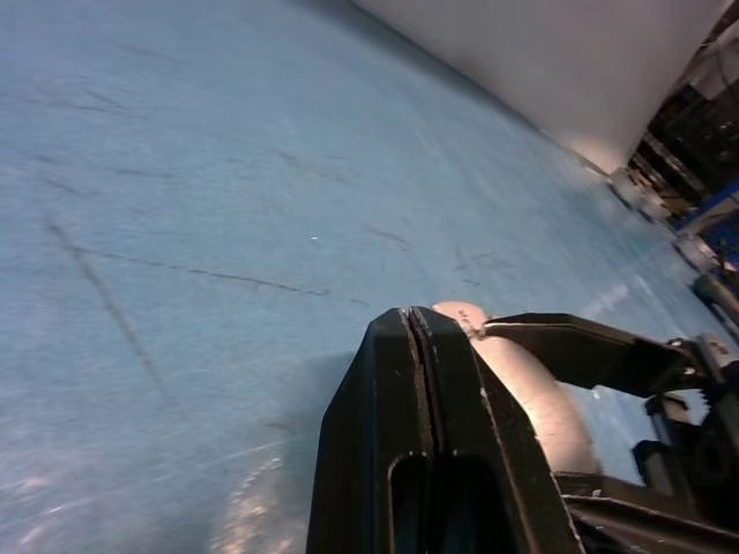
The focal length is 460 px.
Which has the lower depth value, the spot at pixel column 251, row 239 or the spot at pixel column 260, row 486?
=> spot at pixel column 260, row 486
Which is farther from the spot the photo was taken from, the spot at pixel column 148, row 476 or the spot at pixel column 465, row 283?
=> spot at pixel column 465, row 283
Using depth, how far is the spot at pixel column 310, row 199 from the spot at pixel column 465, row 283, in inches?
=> 4.2
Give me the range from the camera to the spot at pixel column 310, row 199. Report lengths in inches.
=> 9.2
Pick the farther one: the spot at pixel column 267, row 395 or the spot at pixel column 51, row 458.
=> spot at pixel column 267, row 395
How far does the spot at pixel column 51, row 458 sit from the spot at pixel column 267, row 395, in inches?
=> 2.4
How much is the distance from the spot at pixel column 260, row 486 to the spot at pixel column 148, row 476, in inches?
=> 1.2
